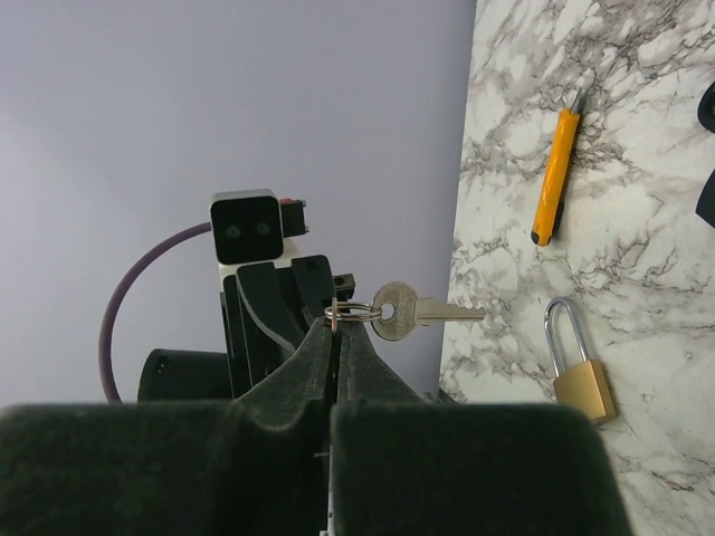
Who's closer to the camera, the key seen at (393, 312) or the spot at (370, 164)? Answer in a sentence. In this photo, of the key seen at (393, 312) and the spot at (370, 164), the one closer to the camera is the key seen at (393, 312).
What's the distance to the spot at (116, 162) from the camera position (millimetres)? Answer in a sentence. The camera sees the spot at (116, 162) at a depth of 668 millimetres.
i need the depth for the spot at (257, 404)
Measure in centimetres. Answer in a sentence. The estimated depth of the spot at (257, 404) from the camera is 7.8 centimetres.
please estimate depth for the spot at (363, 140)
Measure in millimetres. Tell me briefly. The depth of the spot at (363, 140) is 726 millimetres.
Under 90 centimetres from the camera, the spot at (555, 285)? yes
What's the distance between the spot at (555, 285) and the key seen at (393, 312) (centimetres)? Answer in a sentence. The distance from the spot at (555, 285) to the key seen at (393, 312) is 32.5 centimetres.
